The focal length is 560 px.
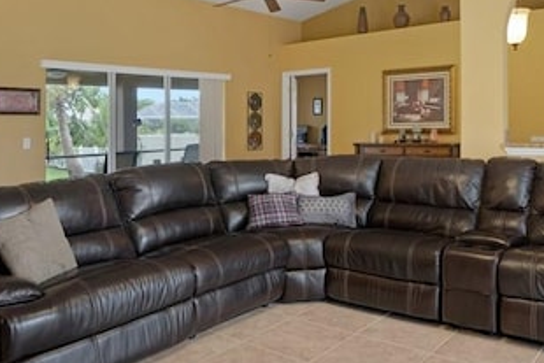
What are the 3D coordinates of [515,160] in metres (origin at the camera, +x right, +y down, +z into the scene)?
(1.76, -0.16, 4.01)

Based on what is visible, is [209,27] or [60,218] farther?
[209,27]

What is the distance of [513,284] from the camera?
338 cm

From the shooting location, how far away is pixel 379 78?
741 cm

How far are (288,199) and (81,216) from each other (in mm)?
1695

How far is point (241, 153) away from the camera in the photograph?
7864mm

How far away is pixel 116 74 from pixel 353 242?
12.1 feet

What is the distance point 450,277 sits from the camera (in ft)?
11.8

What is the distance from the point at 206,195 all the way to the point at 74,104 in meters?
2.48

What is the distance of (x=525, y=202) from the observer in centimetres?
389

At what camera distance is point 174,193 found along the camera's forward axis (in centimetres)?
415

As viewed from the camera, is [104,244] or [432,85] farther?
[432,85]

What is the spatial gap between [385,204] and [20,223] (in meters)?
2.67

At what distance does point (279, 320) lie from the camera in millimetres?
3896

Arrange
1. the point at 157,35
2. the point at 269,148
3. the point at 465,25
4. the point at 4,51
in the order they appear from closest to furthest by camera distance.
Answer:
the point at 465,25
the point at 4,51
the point at 157,35
the point at 269,148

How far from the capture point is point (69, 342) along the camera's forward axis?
282 centimetres

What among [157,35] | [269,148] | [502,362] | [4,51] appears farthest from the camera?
[269,148]

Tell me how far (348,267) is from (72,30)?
3.91 metres

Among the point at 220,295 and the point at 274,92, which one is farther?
the point at 274,92

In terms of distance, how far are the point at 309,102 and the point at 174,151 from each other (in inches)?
147

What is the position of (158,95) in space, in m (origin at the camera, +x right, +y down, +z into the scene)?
(-1.41, -1.09, 6.89)

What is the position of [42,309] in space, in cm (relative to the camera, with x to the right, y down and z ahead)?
(-106, 58, 269)

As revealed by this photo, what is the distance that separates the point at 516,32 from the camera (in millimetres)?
5156
